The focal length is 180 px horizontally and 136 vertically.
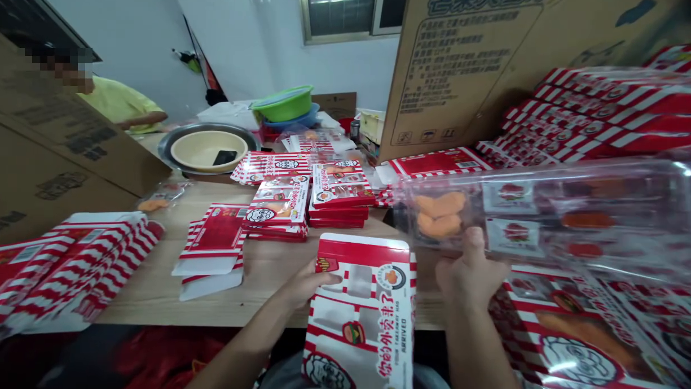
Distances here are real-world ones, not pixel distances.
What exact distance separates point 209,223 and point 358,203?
0.382m

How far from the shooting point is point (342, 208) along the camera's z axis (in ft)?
1.242

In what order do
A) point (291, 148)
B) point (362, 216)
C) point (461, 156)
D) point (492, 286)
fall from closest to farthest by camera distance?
point (492, 286) < point (362, 216) < point (461, 156) < point (291, 148)

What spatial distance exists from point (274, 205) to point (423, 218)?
29.0 centimetres

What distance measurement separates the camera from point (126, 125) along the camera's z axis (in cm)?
82.1

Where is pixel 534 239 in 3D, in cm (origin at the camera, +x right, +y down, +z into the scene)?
(19.1, 6.1, 21.1)

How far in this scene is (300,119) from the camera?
799 millimetres

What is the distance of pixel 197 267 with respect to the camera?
13.37 inches

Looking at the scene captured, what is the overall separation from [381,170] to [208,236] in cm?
50.1

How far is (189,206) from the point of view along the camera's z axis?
1.789ft

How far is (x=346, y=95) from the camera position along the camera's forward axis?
5.652 ft

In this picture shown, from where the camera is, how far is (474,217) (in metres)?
0.262

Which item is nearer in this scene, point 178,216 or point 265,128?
point 178,216

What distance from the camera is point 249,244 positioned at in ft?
1.421

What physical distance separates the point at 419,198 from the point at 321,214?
20.6 centimetres

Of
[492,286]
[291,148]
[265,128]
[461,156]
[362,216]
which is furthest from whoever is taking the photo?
[265,128]

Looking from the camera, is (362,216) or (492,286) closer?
(492,286)

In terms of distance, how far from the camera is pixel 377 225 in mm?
468

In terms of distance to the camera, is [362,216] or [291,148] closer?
[362,216]

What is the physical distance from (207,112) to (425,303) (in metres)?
1.106

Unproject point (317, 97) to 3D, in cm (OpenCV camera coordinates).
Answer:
(-28.5, -126.7, 173.7)

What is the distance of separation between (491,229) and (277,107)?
819mm

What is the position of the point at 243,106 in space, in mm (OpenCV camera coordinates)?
(-522, -595, 846)
